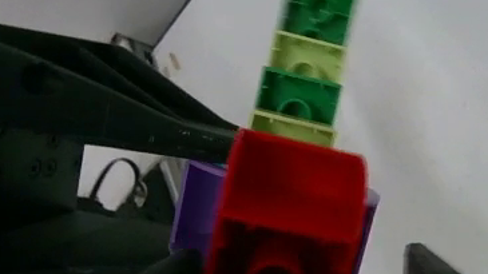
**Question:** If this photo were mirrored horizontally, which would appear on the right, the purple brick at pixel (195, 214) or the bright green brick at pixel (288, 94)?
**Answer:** The purple brick

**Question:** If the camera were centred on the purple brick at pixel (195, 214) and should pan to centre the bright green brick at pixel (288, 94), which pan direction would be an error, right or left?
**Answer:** Left

